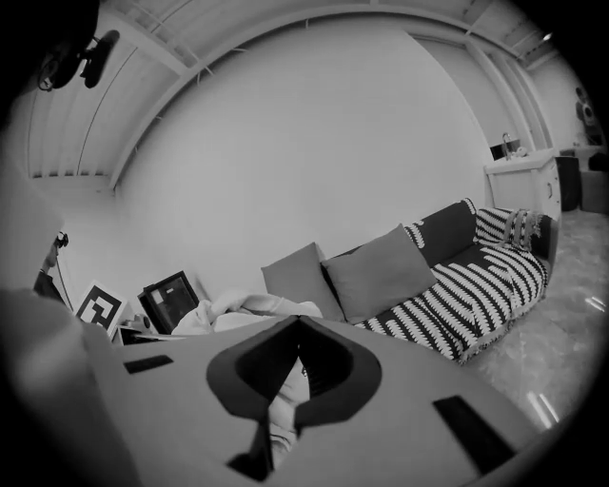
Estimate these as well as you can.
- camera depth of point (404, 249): 0.66 m.
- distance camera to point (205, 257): 1.08 m.
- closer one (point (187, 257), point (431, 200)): Point (431, 200).
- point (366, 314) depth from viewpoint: 0.61 m.
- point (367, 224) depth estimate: 0.84 m.
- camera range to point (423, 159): 0.70 m.
